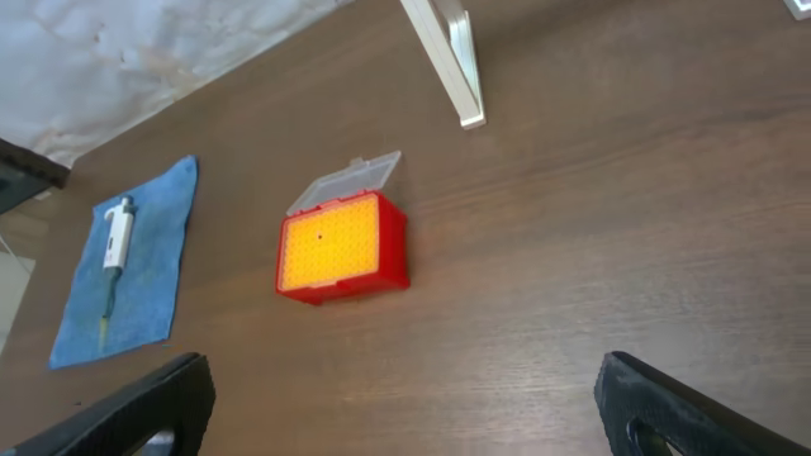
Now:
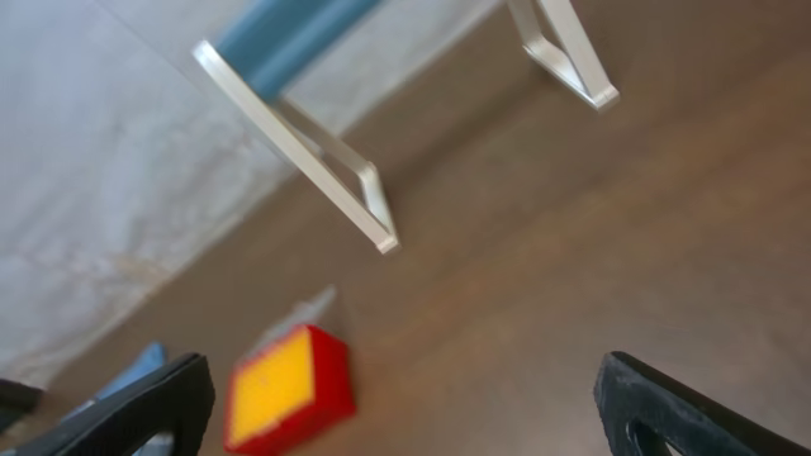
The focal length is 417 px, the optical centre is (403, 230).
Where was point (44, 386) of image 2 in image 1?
[71, 167]
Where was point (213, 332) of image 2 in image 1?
[253, 162]
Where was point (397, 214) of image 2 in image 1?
[485, 84]
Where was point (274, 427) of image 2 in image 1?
[328, 284]
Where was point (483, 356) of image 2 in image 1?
[561, 273]
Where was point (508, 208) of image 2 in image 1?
[632, 117]
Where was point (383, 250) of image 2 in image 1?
[468, 126]
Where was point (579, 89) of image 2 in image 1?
out of view
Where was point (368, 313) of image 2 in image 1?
[435, 191]
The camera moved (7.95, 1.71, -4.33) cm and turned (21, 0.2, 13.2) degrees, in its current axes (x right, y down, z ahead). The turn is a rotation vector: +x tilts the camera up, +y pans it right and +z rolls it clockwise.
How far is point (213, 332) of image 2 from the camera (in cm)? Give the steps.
Match in image 1: (253, 162)
Lens distortion: small
Without the rotation = (253, 162) rotated by (-21, -0.2, -13.2) degrees = (254, 353)
Parallax in x = 254 - 213 = 41 px
Pixels from centre = 254 - 403 = -149 px
Depth = (focal length * move right - pixels from centre * move ahead) / parallax = (417 * 7.95 - (-149) * (-4.33)) / 41 = (3315.15 - 645.17) / 41 = 2669.98 / 41 = 65.1 cm
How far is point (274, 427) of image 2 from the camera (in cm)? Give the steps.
Match in image 1: (328, 284)
Lens distortion: small
Without the rotation = (328, 284) rotated by (-21, -0.2, -13.2) degrees = (352, 473)
Parallax in x = 352 - 274 = 78 px
Pixels from centre = 352 - 403 = -51 px
Depth = (focal length * move right - pixels from centre * move ahead) / parallax = (417 * 7.95 - (-51) * (-4.33)) / 78 = (3315.15 - 220.83) / 78 = 3094.32 / 78 = 39.7 cm
